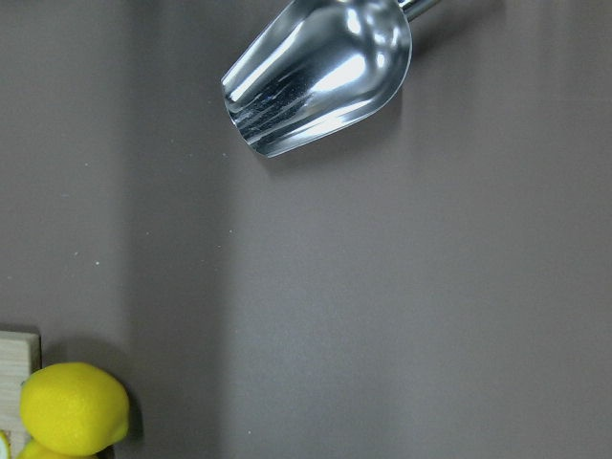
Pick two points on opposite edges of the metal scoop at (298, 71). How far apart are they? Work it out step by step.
Real size ≈ 14.5 cm
Endpoints: (225, 103), (408, 25)
Size in pixels = √((408 - 225)² + (103 - 25)²) = 199 px
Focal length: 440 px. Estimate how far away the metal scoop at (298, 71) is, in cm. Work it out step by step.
Depth = focal length · real size / size in pixels = 440 · 14.5 / 199 = 32.1 cm
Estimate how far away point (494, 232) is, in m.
0.364
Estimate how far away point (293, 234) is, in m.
0.370
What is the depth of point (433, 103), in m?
0.352
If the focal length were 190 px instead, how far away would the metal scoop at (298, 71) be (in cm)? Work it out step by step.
Depth = focal length · real size / size in pixels = 190 · 14.5 / 199 = 13.8 cm
